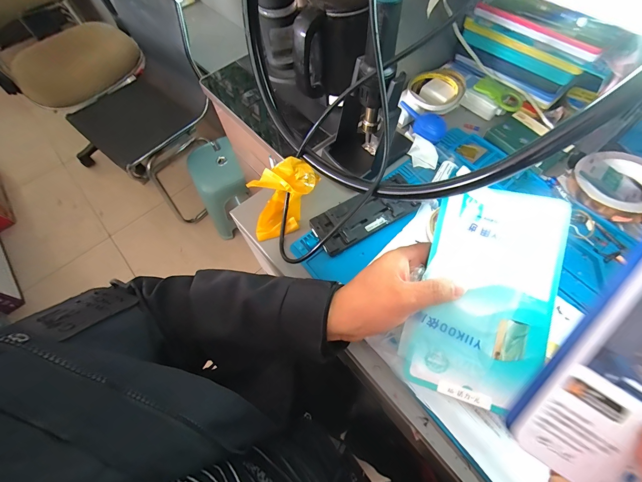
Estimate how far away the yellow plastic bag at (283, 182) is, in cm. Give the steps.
Edge pixels: (287, 157), (287, 233)
Actual size ≈ 10.1 cm
Size in pixels = 233 − 157 = 76 px
Focal length ≈ 290 px
Distance from the camera = focal length × actual size ÷ size in pixels = 290 × 10.1 ÷ 76 = 38.5 cm
